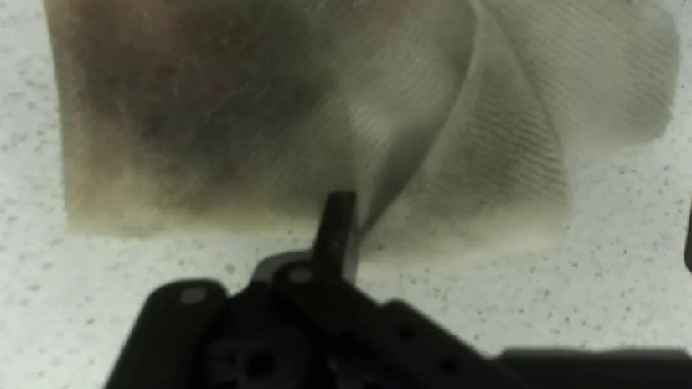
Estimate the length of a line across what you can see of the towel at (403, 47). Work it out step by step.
Actual span ~ 16.8 cm
Opposite edges: (52, 47), (677, 47)
Apparent span = 677 - 52 = 625 px
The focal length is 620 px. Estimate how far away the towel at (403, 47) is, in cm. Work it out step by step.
Depth = focal length * actual span / apparent span = 620 * 16.8 / 625 = 16.7 cm
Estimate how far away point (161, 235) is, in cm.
15.5
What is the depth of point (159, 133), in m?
0.15
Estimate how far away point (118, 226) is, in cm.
15.1
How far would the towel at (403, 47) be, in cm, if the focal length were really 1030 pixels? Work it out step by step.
Depth = focal length * actual span / apparent span = 1030 * 16.8 / 625 = 27.7 cm
